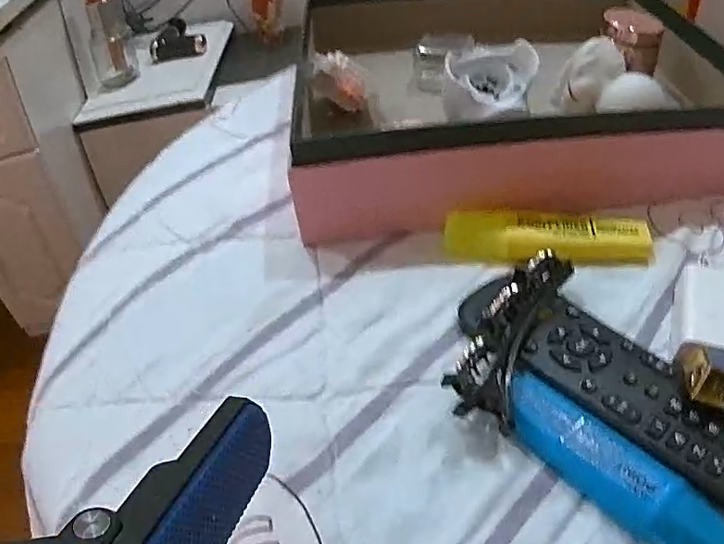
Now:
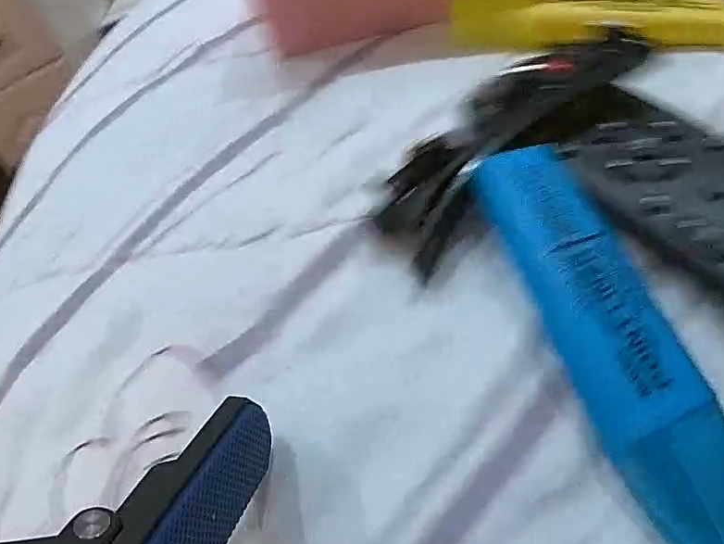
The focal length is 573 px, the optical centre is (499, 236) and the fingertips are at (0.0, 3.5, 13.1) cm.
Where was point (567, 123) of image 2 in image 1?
[532, 329]
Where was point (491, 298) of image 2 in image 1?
[485, 441]
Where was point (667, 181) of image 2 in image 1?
[597, 370]
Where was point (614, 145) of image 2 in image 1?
[562, 345]
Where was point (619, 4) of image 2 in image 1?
[571, 229]
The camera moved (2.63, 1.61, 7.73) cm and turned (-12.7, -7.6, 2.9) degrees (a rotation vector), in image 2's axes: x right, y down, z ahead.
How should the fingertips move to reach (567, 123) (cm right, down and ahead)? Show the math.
Same point in image 1: (532, 329)
Lens distortion: small
With the camera's turn undone = (532, 329) rotated by (12.7, 7.6, -2.9) degrees = (610, 198)
Disparity in y = 198 - 123 = 75 px
Pixels from centre = 198 - 236 = -38 px
Depth = (focal length * move down - pixels from centre * move ahead) / disparity = (573 * 1.61 - (-38) * 7.73) / 75 = (922.53 - (-293.74)) / 75 = 1216.27 / 75 = 16.2 cm
Right of the camera = (x - centre x) * depth / focal length = (567 - 499) * 16.2 / 573 = 1.9 cm
Down from the camera = (y - centre y) * depth / focal length = (123 - 236) * 16.2 / 573 = -3.2 cm
From the fingertips = (right, down, depth) - fingertips = (1.9, -3.2, 16.2) - (0.0, 3.5, 13.1) = (1.9, -6.7, 3.1) cm
Would the fingertips close on that exact spot? no
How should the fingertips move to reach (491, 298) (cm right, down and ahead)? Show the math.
Same point in image 1: (485, 441)
Lens distortion: small
With the camera's turn undone = (485, 441) rotated by (12.7, 7.6, -2.9) degrees = (567, 305)
Disparity in x = 567 - 491 = 76 px
Pixels from centre = 567 - 499 = 68 px
Depth = (focal length * move right - pixels from centre * move ahead) / disparity = (573 * 2.63 - 68 * 7.73) / 76 = (1506.99 - 525.64) / 76 = 981.35 / 76 = 12.9 cm
Right of the camera = (x - centre x) * depth / focal length = (491 - 499) * 12.9 / 573 = -0.2 cm
Down from the camera = (y - centre y) * depth / focal length = (298 - 236) * 12.9 / 573 = 1.4 cm
From the fingertips = (right, down, depth) - fingertips = (-0.2, 1.4, 12.9) - (0.0, 3.5, 13.1) = (-0.2, -2.1, -0.2) cm
Would the fingertips close on that exact spot? no
